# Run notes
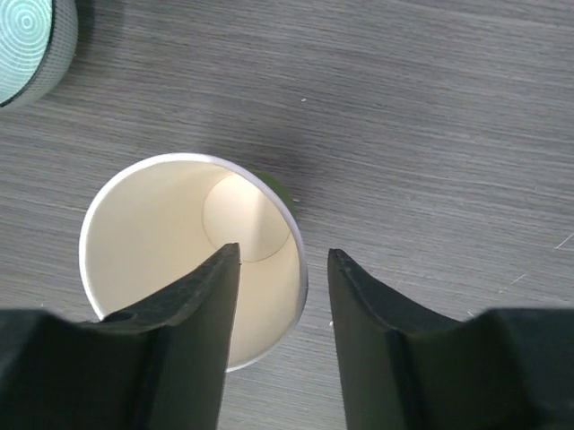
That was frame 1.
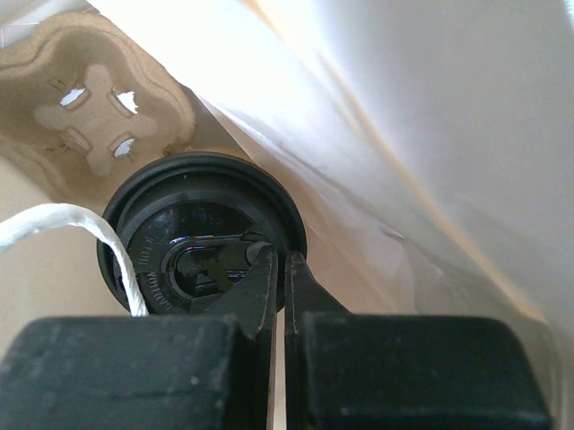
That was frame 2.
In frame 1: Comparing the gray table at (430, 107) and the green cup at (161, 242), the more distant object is the gray table.
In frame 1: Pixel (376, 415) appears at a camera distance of 77mm.
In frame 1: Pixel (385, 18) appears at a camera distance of 209mm.
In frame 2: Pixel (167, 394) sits 30mm from the camera.
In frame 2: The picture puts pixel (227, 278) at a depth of 143mm.
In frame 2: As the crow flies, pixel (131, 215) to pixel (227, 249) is 38mm.
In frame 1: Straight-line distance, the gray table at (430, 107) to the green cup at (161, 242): 176mm.
